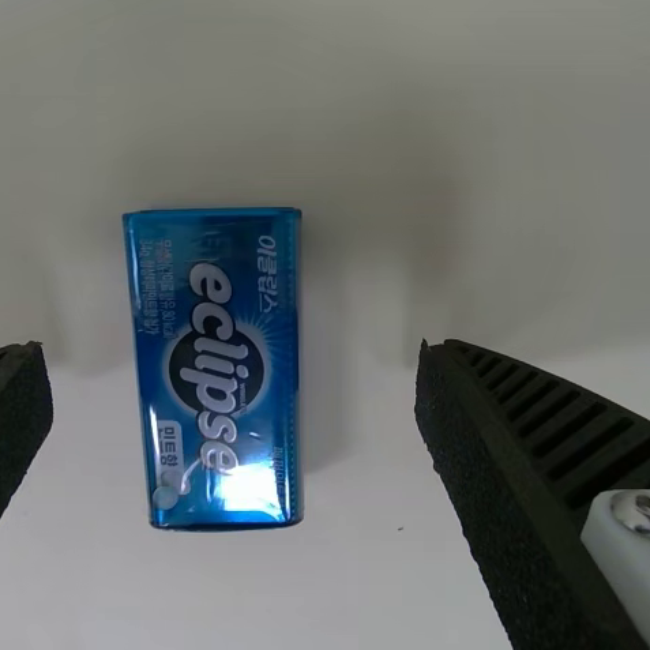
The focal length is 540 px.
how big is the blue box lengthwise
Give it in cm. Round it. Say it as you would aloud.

seven centimetres

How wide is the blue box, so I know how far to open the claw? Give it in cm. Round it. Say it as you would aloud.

four centimetres

